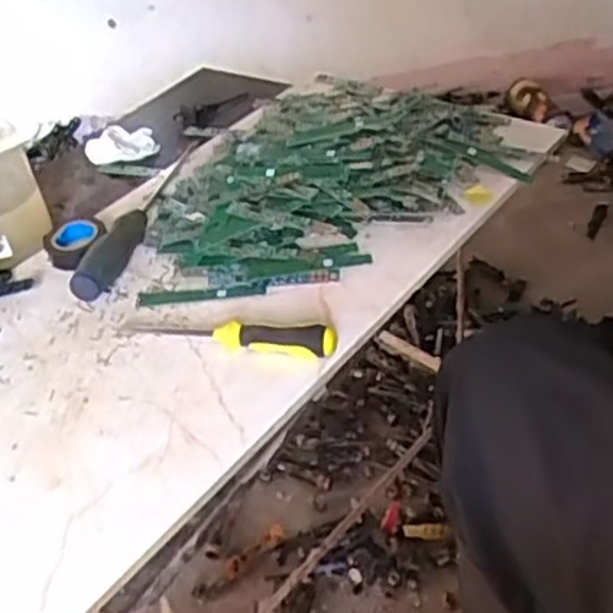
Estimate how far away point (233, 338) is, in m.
0.574
